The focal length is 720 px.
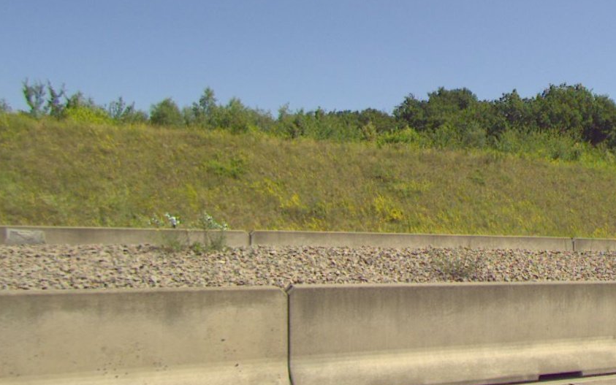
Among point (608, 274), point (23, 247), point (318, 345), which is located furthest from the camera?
point (608, 274)

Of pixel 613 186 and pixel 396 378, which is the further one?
pixel 613 186

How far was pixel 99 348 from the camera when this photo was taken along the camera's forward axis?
6109mm

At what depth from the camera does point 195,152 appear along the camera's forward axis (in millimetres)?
35566

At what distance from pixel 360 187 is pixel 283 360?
1163 inches

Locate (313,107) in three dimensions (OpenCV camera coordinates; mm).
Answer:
(763, -7630, 69634)

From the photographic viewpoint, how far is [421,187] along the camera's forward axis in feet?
123

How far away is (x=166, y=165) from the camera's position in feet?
112

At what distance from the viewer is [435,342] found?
714cm

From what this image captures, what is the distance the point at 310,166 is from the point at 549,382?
30018 millimetres

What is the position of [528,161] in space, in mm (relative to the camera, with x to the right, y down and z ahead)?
(13662, -1942, 43457)

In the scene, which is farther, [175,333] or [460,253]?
[460,253]

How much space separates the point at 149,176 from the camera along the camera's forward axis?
108 ft

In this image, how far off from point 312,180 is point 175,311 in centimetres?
2931

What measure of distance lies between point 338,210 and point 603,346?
26.1 m

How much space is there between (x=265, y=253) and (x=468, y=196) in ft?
97.6

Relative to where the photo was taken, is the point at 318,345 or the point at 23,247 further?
the point at 23,247

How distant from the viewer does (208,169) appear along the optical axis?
34396 millimetres

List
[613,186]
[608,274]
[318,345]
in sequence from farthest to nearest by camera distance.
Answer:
1. [613,186]
2. [608,274]
3. [318,345]

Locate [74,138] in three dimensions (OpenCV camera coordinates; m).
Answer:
(-9.85, -2.18, 34.30)

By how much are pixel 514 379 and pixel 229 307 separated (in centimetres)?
301

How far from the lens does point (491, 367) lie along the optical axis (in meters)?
7.16

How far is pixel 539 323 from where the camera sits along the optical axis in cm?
759
